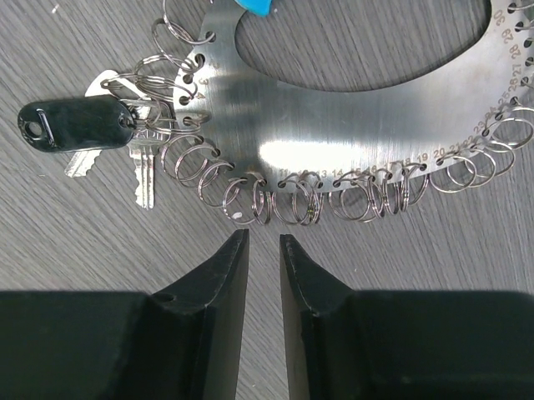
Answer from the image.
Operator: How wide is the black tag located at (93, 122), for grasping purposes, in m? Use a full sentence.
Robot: The real-world width of the black tag located at (93, 122) is close to 0.021 meters.
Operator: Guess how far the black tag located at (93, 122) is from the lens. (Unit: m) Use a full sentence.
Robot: The distance from the camera to the black tag located at (93, 122) is 0.135 meters.
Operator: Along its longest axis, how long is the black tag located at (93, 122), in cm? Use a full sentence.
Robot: The maximum extent of the black tag located at (93, 122) is roughly 4.7 centimeters.
